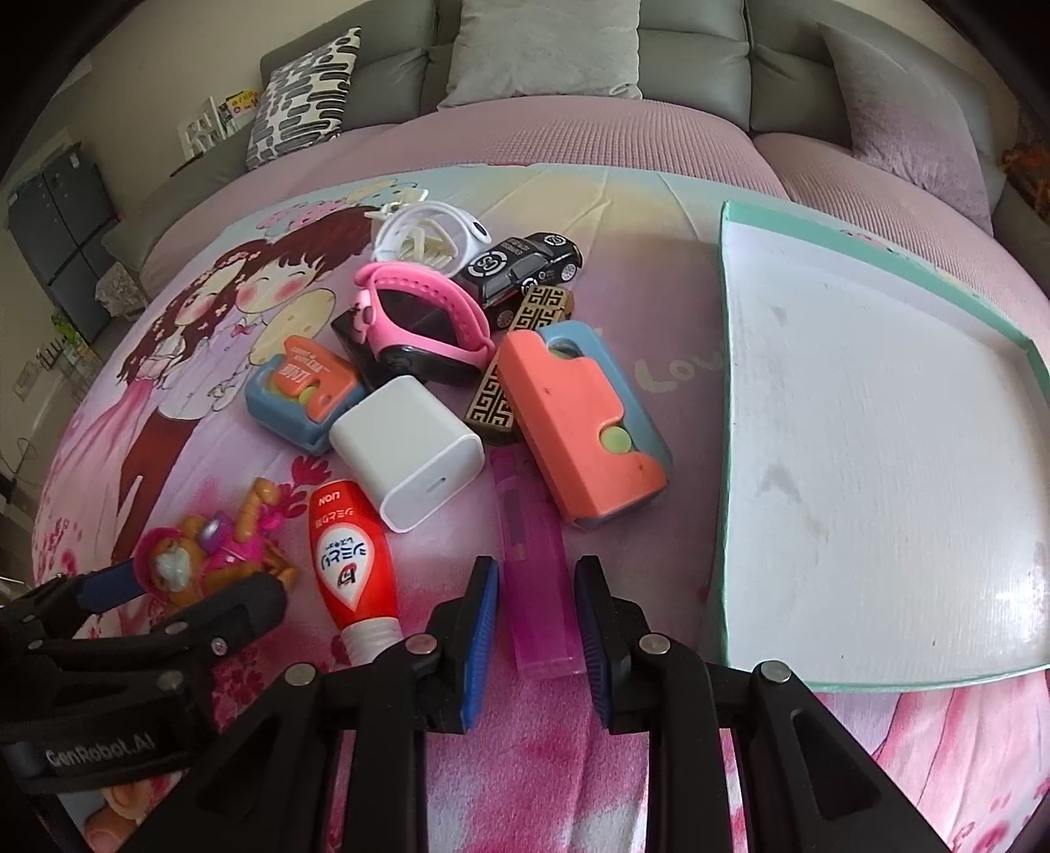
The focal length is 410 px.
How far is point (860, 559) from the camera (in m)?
0.105
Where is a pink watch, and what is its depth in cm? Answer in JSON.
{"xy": [402, 350], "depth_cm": 13.9}
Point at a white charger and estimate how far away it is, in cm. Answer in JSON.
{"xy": [410, 454], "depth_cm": 12.5}
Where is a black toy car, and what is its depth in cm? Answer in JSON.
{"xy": [497, 279], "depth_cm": 17.1}
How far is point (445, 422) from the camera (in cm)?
13.2
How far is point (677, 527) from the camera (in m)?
0.126
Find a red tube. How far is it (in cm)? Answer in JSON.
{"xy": [348, 537], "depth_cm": 12.0}
